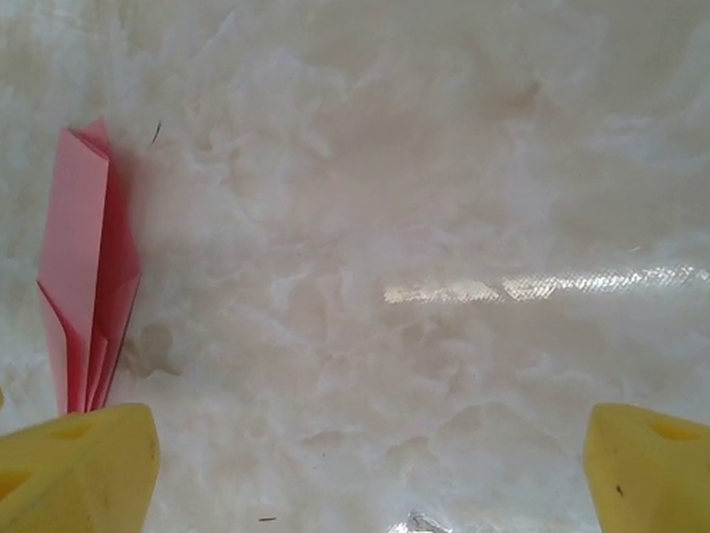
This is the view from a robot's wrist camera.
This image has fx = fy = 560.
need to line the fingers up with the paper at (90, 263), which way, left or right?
left
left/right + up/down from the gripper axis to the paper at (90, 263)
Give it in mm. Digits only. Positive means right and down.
[-155, 85]
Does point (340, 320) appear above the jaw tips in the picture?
yes
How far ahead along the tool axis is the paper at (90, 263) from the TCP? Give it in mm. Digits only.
201
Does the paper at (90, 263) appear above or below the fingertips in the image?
above
